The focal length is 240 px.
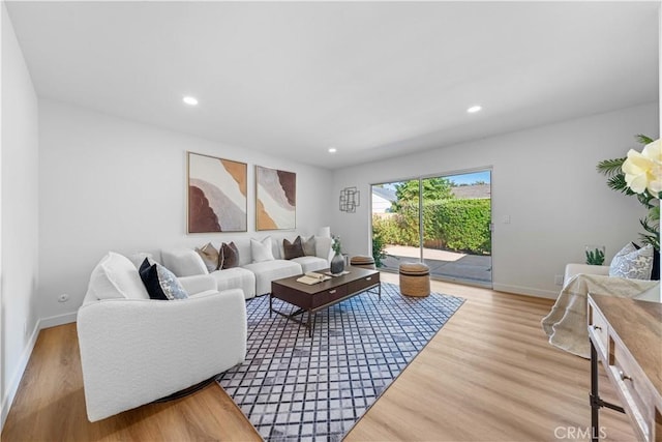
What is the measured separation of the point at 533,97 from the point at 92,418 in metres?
4.19

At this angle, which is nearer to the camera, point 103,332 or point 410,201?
point 103,332

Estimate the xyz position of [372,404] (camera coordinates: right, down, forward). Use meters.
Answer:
(0.25, 1.10, 1.45)

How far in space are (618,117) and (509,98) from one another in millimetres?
1533

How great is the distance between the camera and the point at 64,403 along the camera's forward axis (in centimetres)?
149

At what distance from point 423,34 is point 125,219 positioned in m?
3.62

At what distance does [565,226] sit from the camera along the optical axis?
3174 mm

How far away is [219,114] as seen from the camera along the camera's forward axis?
2.83 metres

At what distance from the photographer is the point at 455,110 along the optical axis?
276 cm

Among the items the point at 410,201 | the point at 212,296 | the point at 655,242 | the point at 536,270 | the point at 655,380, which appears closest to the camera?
the point at 655,380

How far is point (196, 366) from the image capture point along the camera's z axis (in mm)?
1509

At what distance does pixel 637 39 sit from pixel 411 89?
1513 millimetres

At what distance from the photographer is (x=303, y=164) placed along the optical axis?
17.2ft

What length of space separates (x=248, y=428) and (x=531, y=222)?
159 inches

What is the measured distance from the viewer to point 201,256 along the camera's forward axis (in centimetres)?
322

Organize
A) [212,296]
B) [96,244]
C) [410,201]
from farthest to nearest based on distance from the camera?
[410,201] > [96,244] > [212,296]

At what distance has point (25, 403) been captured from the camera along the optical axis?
1.48 meters

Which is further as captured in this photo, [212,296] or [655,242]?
[655,242]

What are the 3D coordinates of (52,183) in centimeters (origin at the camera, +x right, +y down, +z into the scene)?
(-288, -38, 250)

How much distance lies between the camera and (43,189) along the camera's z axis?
2455 mm

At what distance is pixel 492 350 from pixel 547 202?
96.2 inches

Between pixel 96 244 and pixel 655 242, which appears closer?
pixel 655 242

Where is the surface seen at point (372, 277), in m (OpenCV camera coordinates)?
(0.52, 0.71, 3.02)
